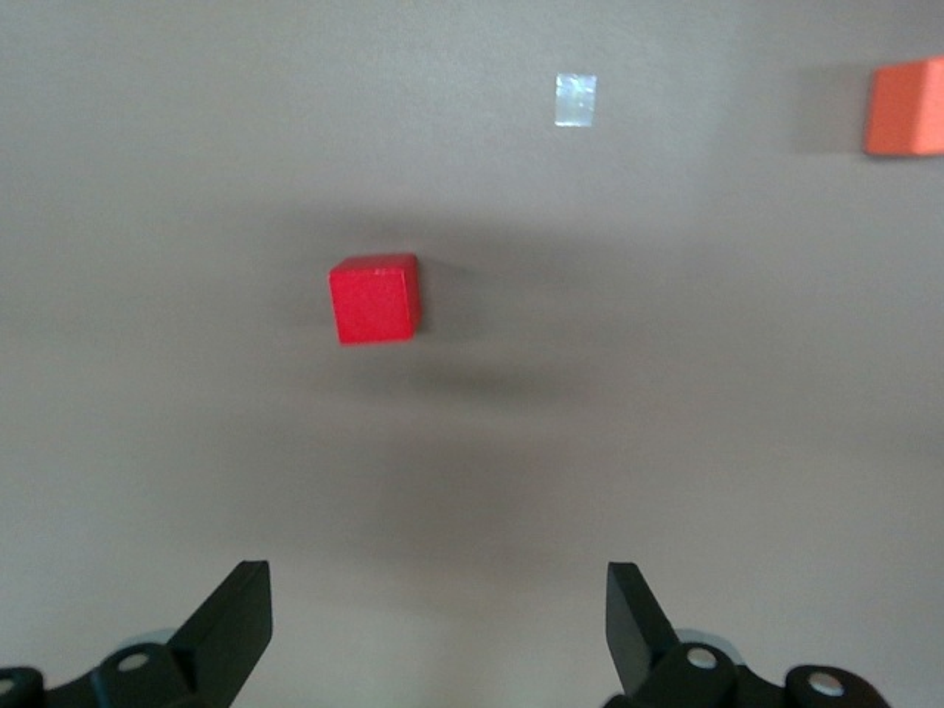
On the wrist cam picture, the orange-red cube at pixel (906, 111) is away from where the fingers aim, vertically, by 7.5 in up.
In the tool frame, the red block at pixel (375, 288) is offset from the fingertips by 2.1 in to the left, 3.5 in up and 8.1 in forward.
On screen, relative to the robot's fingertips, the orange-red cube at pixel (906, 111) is higher.
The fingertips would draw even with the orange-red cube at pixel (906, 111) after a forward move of 7.1 in.
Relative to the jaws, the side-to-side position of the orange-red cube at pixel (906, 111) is 10.1 in to the right.
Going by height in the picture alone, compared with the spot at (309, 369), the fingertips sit lower.
